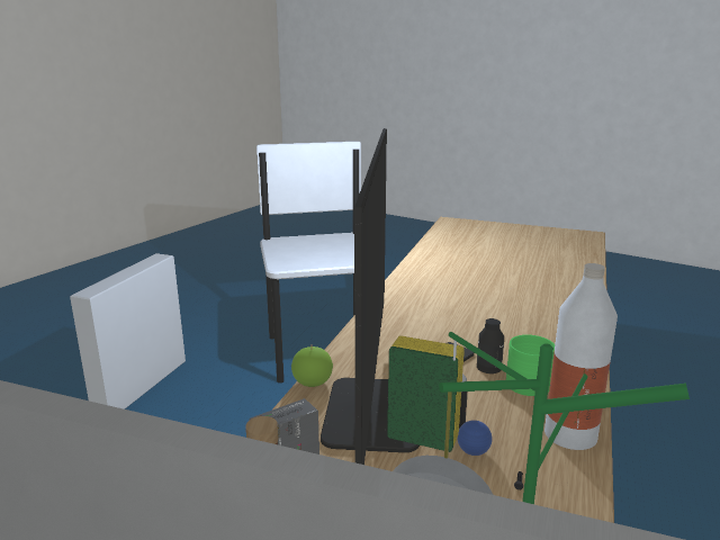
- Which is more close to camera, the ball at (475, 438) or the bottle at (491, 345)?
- The ball
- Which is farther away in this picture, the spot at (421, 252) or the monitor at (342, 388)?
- The spot at (421, 252)
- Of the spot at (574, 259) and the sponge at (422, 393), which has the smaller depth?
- The sponge at (422, 393)
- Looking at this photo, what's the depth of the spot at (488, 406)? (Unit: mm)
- 1158 mm
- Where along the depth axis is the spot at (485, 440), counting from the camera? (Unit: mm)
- 996 mm
